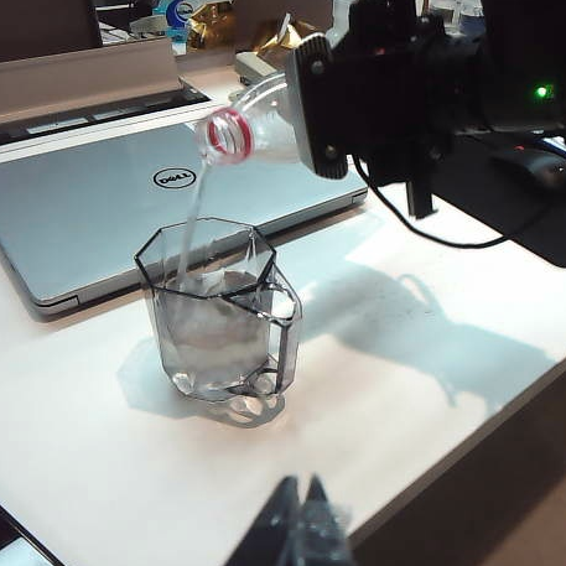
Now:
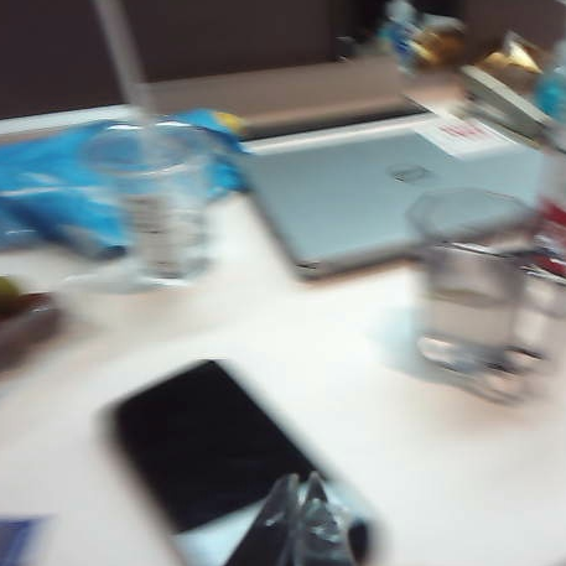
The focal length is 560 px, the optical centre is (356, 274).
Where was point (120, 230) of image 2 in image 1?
out of view
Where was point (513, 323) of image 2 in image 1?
[253, 350]
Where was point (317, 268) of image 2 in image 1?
[58, 305]
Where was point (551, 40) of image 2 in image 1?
[326, 24]
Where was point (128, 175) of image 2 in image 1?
out of view
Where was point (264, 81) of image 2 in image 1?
[5, 73]
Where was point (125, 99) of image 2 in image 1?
out of view
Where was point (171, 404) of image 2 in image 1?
out of view
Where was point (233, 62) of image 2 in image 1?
out of view
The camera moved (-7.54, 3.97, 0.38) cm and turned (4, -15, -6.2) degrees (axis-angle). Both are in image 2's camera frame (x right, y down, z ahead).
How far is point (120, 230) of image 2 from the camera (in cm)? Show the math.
In image 1: out of view, so can't triangulate
Estimated depth ≈ 49.5 cm
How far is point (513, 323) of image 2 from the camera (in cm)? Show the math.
In image 1: (253, 350)
Lens distortion: small
Corrected for the turn = (253, 350) rotated by (-4, 15, 6.2) degrees = (391, 385)
Parallax in x = 391 - 513 = -122 px
Pixels from centre = 391 - 356 = 35 px
Depth = (focal length * move right - pixels from centre * move ahead) / parallax = (560 * (-7.54) - 35 * 0.38) / (-122) = (-4222.4 - 13.3) / (-122) = -4235.7 / (-122) = 34.7 cm
